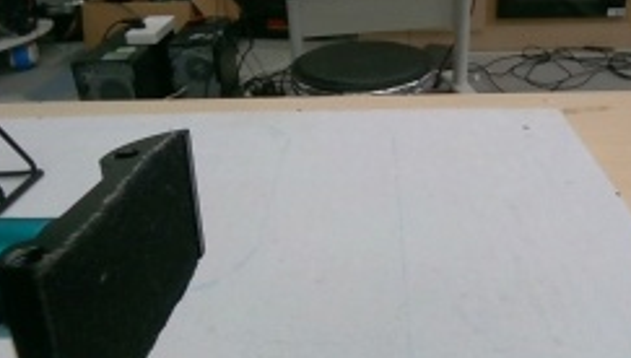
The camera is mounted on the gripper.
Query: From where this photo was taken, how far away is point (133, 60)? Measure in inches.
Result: About 62.1 in
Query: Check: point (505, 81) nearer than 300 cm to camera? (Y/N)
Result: Y
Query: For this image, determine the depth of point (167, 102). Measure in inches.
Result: About 20.5 in
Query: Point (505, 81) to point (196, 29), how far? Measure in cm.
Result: About 123.0 cm
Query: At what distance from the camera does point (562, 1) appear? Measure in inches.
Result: About 96.8 in
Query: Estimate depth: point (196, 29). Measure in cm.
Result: About 186.9 cm
